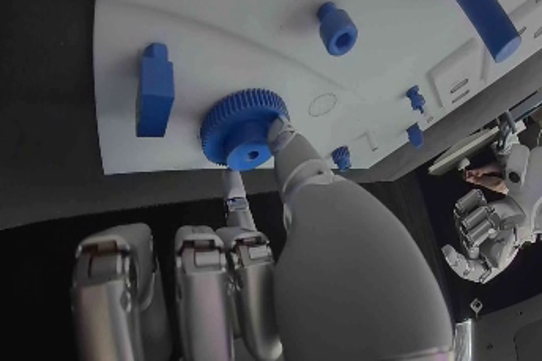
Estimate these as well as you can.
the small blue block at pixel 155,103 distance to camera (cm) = 6
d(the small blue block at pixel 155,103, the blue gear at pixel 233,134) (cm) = 6
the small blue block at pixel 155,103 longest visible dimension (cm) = 3
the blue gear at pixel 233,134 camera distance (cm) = 12
